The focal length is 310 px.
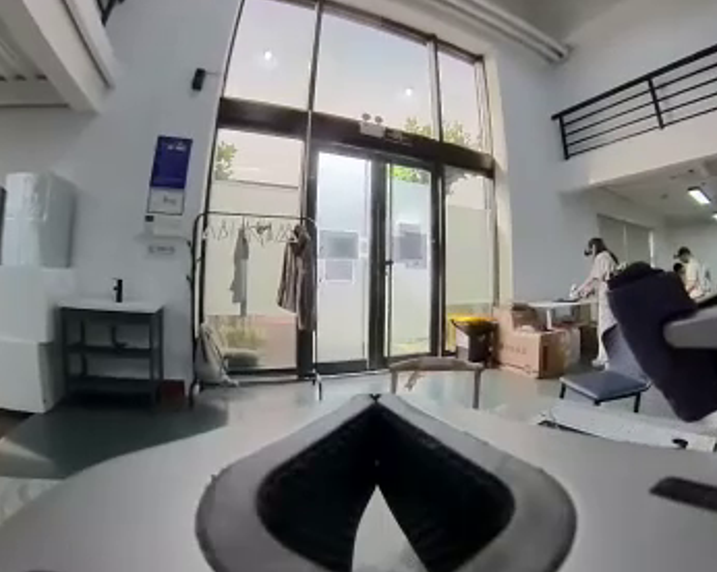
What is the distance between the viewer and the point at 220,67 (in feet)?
7.640

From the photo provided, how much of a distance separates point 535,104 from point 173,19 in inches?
190.61

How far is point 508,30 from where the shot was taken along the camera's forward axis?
3.293 meters

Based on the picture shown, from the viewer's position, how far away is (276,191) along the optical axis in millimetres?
2861

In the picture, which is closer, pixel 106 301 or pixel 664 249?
pixel 106 301

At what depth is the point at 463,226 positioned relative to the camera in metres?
3.701

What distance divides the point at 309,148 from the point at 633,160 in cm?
402.4

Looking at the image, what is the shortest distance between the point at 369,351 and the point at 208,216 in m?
2.052

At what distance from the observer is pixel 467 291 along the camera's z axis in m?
3.755

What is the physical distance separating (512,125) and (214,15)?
386.2 centimetres

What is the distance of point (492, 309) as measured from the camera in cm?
362.6

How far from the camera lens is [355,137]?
3081 mm

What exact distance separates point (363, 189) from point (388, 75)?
1525 mm

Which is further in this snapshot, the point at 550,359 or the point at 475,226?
the point at 475,226

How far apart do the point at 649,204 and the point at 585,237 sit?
8.250ft

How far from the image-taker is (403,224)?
11.138 feet

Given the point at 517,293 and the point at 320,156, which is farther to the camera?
the point at 517,293

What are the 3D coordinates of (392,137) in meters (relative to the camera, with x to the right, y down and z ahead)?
(0.377, -1.656, 3.240)

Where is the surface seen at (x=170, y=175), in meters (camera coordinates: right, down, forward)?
(-1.541, -0.866, 2.249)

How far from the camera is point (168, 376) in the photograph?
2.312 metres

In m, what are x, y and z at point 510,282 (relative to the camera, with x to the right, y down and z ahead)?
(1.900, -0.007, 3.684)

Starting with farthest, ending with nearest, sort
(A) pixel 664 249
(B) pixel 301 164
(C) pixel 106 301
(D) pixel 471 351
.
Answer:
(A) pixel 664 249 > (D) pixel 471 351 > (B) pixel 301 164 > (C) pixel 106 301

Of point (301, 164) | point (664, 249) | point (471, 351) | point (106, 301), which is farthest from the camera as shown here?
point (664, 249)
